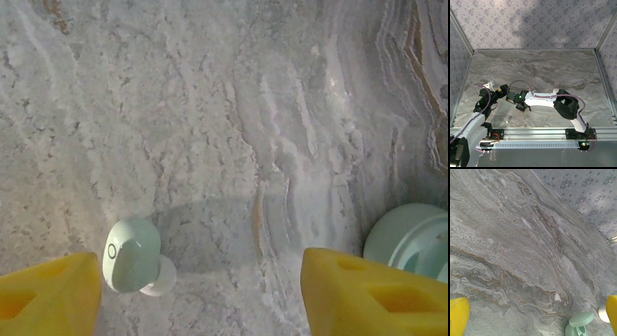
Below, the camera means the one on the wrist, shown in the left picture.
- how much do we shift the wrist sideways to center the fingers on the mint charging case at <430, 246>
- right: 7.9 cm
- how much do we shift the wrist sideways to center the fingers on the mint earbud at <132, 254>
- left: 1.9 cm
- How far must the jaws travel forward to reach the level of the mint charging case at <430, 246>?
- approx. 2.4 cm
